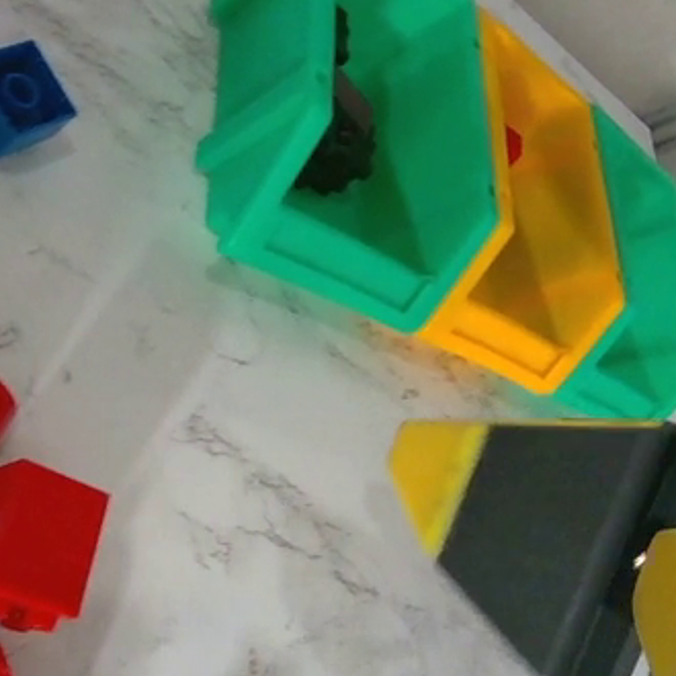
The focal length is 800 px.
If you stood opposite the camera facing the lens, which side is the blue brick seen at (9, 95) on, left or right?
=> right
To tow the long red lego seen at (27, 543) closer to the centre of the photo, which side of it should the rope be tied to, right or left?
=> right
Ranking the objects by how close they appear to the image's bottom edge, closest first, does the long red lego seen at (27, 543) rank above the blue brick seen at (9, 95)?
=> yes
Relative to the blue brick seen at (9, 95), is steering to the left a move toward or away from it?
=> toward
